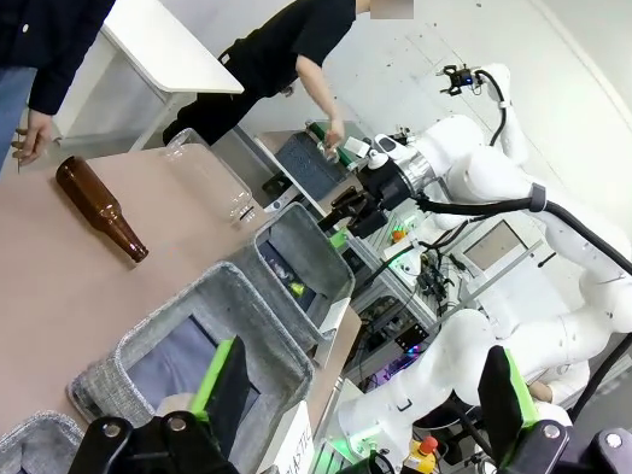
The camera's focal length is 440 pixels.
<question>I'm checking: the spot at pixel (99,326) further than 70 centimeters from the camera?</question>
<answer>nope</answer>
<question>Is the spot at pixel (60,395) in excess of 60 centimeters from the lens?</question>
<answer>nope</answer>
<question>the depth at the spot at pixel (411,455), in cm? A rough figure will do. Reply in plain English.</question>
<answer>It's 96 centimeters away.</answer>
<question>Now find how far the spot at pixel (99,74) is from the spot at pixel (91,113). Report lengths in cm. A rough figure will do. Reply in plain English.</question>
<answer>Straight line: 26 centimeters.</answer>
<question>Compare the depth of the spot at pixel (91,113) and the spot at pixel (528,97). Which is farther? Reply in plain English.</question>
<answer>The more distant is the spot at pixel (528,97).</answer>
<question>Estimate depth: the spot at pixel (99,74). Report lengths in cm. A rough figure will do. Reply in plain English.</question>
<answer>The spot at pixel (99,74) sits about 185 centimeters away.</answer>
